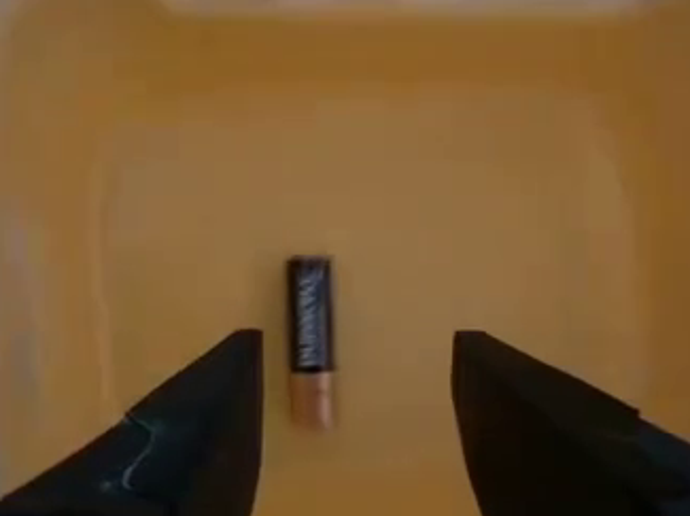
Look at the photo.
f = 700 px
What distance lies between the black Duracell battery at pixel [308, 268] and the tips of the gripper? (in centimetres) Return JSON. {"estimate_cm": 10.1}
